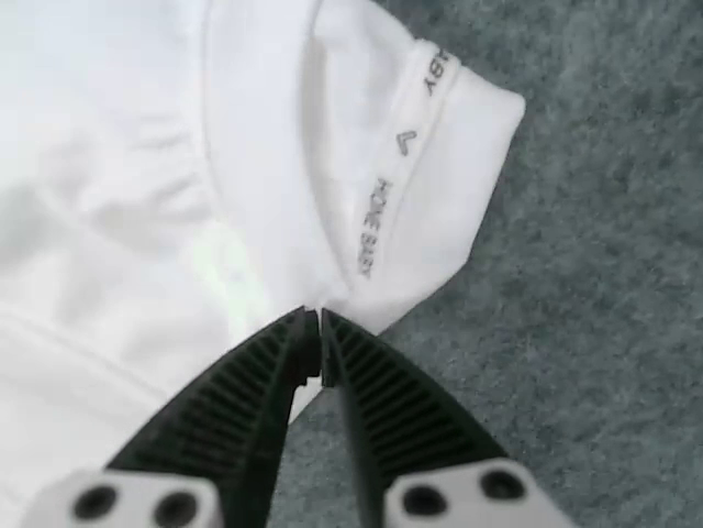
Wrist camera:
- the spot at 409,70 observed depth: 12 cm
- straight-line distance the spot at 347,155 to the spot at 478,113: 3 cm
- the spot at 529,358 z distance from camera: 16 cm
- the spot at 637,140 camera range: 13 cm
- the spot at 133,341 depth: 14 cm
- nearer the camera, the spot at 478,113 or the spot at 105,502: the spot at 105,502
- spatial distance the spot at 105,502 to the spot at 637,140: 14 cm
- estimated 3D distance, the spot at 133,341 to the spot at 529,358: 12 cm
